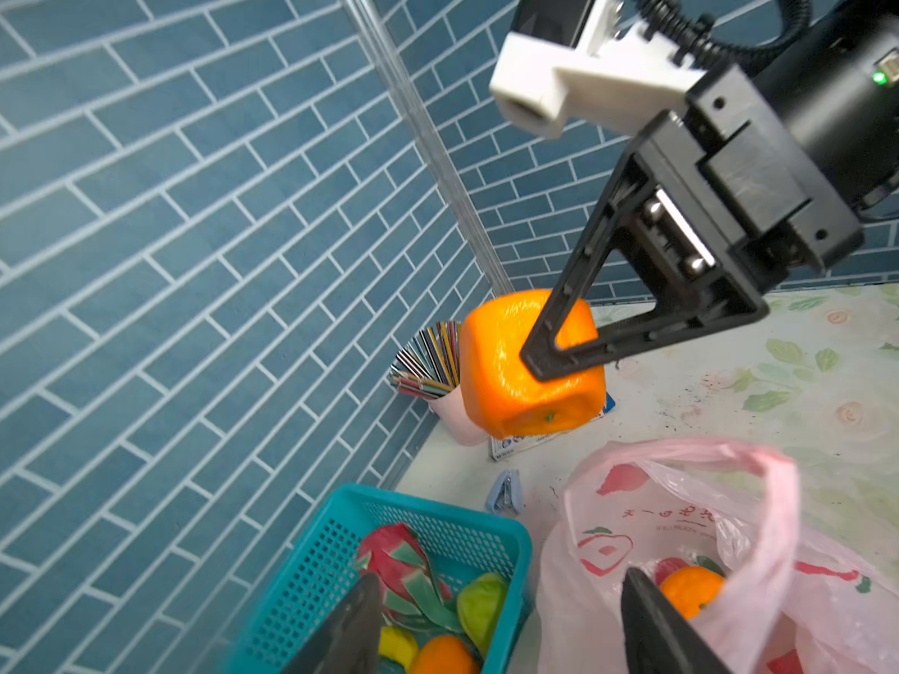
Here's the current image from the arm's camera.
Which sideways direction should the gripper take to line up with the dragon fruit at pixel 418,597? -> Left.
From where the camera sits, is the basket at pixel 474,543 closer or farther than the orange at pixel 511,403? -> Farther.
To avoid a collision with the basket at pixel 474,543, should the gripper sidestep left or right? -> Right.
can you tell me if the orange at pixel 511,403 is down or up from the basket at pixel 474,543 in the picture? -> Up.
To get the orange at pixel 511,403 onto the dragon fruit at pixel 418,597, is the required image direction down or up? -> Down.
